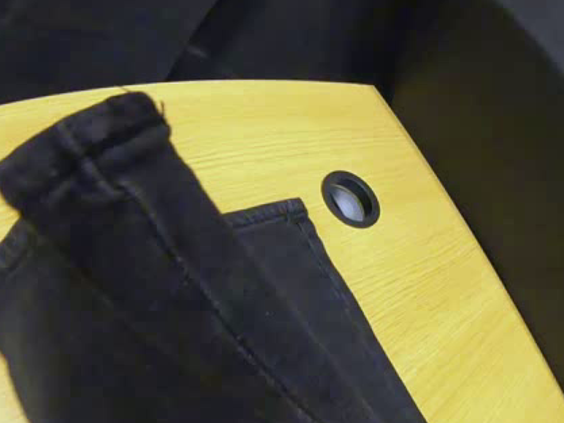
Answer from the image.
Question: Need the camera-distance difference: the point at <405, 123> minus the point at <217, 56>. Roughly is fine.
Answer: -154 mm

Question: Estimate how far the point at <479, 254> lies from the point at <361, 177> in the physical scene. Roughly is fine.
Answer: 150 mm

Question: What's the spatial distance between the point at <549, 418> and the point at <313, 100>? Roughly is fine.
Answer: 412 mm

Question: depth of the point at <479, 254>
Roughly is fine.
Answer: 390 mm

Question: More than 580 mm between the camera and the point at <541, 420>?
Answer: no

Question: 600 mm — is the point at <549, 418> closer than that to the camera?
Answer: yes

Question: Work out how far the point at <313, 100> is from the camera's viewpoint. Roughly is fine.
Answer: 402 mm

